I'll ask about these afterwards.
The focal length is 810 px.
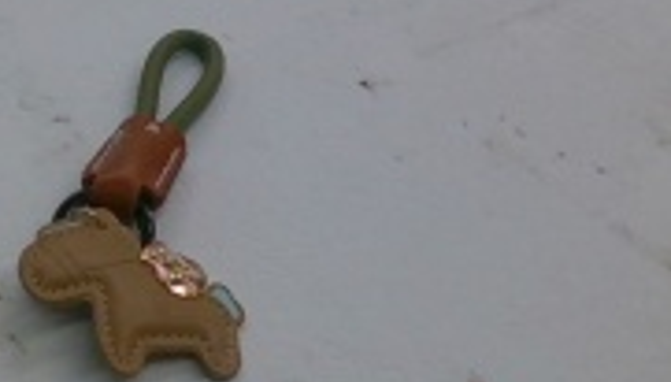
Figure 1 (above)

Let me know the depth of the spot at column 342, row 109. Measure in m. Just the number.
0.291

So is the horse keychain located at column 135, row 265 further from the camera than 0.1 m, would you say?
Yes

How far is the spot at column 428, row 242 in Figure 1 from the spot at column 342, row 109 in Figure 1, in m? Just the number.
0.068

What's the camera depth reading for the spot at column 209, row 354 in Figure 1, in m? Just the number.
0.190

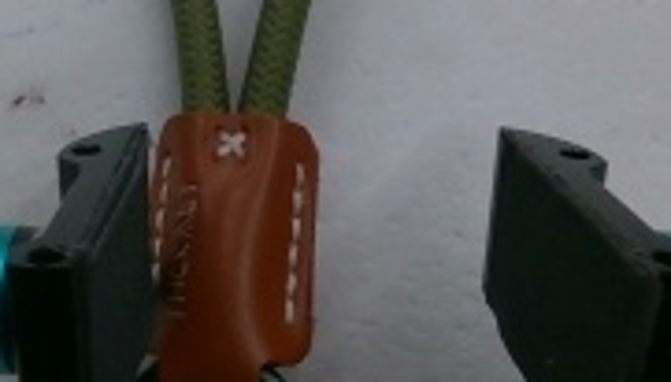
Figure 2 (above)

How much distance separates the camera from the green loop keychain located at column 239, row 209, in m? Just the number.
0.105

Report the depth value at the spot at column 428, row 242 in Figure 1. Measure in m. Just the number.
0.245

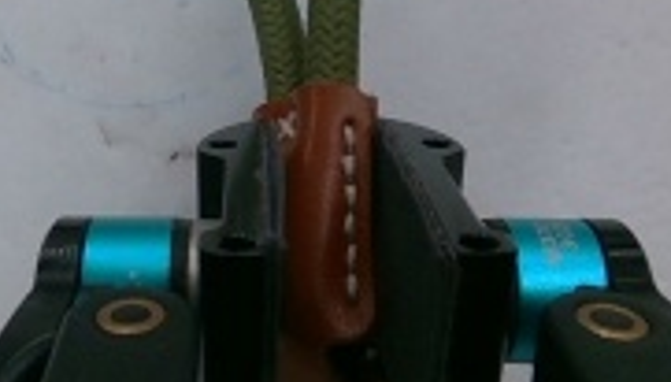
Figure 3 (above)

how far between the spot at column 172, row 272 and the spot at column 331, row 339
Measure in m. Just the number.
0.019

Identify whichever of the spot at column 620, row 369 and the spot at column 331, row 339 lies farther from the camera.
spot at column 331, row 339

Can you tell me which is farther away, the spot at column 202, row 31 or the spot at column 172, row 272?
spot at column 202, row 31

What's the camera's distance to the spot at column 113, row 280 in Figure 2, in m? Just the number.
0.073

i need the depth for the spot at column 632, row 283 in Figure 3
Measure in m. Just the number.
0.084

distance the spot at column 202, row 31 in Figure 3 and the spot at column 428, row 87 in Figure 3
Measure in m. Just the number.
0.046

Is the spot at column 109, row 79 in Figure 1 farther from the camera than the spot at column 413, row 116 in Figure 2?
Yes

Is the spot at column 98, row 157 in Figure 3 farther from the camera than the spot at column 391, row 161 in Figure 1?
No

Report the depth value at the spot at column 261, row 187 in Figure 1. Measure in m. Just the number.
0.247

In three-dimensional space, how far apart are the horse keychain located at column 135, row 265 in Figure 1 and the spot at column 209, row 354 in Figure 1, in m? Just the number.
0.028

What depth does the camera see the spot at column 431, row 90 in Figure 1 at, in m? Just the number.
0.313

